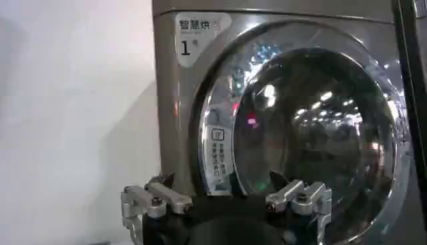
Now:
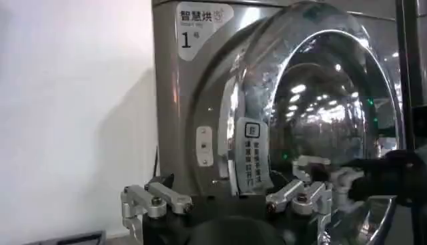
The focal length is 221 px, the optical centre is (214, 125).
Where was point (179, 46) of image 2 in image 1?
[179, 54]
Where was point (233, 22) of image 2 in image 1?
[231, 30]
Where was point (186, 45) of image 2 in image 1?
[185, 53]
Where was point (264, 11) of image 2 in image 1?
[261, 18]
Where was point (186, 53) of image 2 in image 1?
[186, 60]
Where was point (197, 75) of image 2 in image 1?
[196, 81]
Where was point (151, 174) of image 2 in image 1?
hidden
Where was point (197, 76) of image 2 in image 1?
[197, 83]
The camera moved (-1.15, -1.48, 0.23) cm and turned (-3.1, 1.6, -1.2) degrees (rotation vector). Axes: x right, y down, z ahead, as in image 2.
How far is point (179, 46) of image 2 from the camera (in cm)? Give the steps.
Match in image 1: (179, 54)
Lens distortion: small
Without the rotation = (179, 54) rotated by (3.1, -1.6, 1.2) degrees = (174, 39)
Parallax in y = 39 − 46 = -7 px, too small to triangulate
Depth ≈ 44.0 cm
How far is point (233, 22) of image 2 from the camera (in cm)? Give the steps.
Match in image 1: (231, 30)
Lens distortion: small
Without the rotation = (231, 30) rotated by (3.1, -1.6, 1.2) degrees = (227, 16)
Parallax in x = 227 − 233 = -6 px, too small to triangulate
Depth ≈ 46.4 cm
